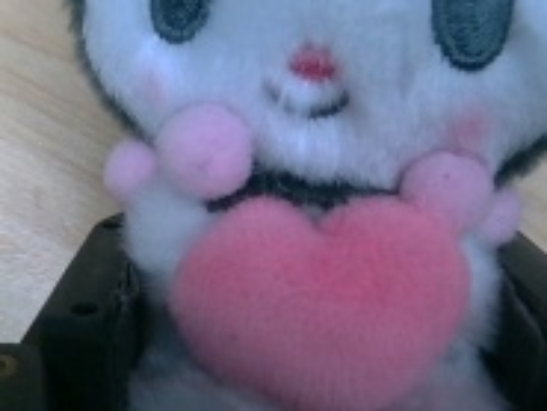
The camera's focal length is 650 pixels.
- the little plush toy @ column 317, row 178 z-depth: 66 millimeters
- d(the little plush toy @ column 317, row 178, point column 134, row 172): 22 millimeters
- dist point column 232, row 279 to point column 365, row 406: 18 millimeters
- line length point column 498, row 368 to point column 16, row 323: 86 millimeters
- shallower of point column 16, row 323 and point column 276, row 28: point column 276, row 28
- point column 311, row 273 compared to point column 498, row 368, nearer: point column 311, row 273
